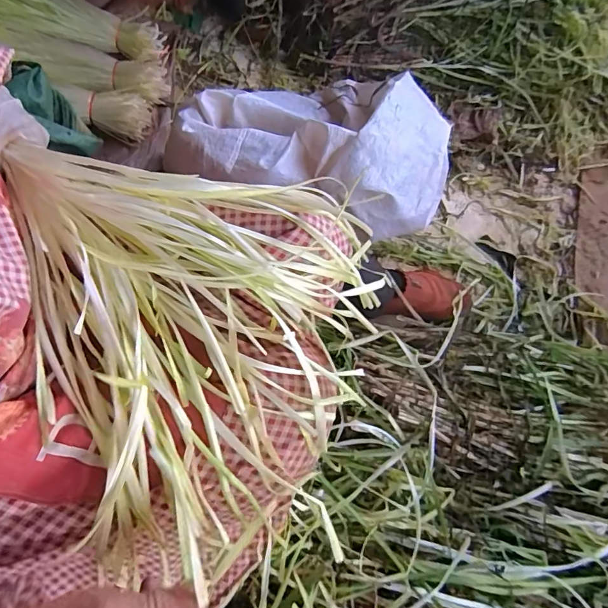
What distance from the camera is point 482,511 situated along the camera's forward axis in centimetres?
61.6

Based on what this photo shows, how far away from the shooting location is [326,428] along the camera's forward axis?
0.375 m

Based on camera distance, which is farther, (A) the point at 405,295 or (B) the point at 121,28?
(B) the point at 121,28

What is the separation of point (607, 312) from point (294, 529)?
699 millimetres

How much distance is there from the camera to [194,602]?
0.921ft

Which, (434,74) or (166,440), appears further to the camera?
(434,74)

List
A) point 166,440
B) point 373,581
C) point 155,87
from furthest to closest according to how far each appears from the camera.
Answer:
point 155,87 → point 373,581 → point 166,440

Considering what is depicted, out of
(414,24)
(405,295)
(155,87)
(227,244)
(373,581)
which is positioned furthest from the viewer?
(414,24)

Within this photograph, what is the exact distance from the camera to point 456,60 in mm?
969

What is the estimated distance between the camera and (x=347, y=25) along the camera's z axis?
921mm

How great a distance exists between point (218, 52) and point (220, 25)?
8.9 centimetres

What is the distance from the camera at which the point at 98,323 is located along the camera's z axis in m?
0.335

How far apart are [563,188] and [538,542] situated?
72.9 centimetres

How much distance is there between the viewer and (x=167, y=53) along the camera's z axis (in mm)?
924

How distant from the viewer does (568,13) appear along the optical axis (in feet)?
3.173

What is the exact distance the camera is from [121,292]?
0.340 meters

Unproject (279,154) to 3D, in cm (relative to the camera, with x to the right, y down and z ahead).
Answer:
(-4.2, -23.5, 66.9)

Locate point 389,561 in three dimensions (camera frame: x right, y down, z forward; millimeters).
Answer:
(91, 289, 561)

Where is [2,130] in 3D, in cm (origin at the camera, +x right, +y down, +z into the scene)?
(-28.4, -16.3, 36.8)

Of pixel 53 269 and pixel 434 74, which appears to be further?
pixel 434 74

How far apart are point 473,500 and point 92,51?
1026 millimetres

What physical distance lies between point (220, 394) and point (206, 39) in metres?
0.972

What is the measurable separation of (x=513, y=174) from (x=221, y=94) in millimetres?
641
